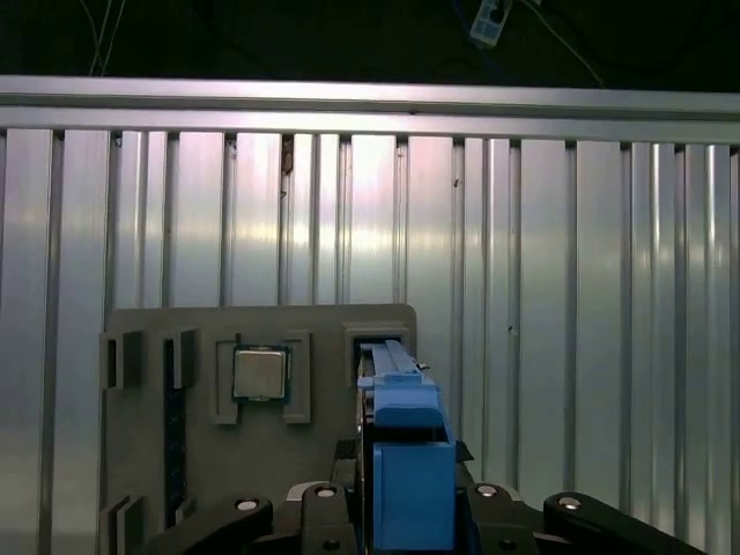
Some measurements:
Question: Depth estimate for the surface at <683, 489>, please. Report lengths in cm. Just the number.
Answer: 31.7

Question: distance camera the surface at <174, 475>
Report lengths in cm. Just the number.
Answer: 28.9

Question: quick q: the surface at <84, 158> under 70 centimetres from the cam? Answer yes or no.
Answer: yes

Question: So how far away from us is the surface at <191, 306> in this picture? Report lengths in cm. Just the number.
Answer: 31.3

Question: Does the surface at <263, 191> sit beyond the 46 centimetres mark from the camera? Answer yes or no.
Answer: no

